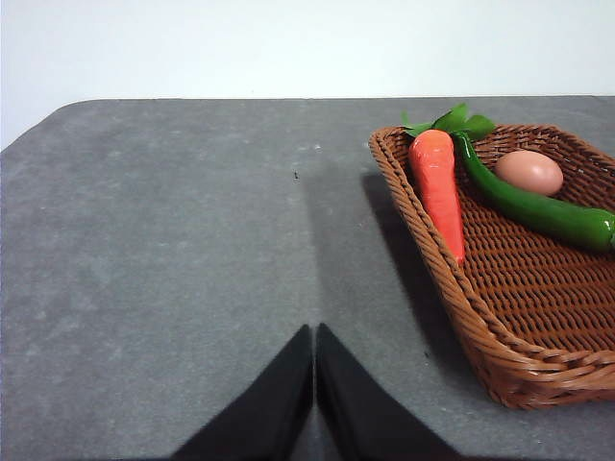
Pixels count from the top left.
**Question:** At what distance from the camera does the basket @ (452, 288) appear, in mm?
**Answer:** Approx. 227 mm

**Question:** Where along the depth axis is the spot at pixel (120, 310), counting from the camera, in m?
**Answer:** Approx. 0.301 m

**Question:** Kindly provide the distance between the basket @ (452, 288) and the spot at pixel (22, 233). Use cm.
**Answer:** Approx. 35.8 cm

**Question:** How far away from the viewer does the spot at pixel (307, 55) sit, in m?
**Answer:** Approx. 0.687 m

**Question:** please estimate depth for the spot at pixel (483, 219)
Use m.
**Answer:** Approx. 0.383 m

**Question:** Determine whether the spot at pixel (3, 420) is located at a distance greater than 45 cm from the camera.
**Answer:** No

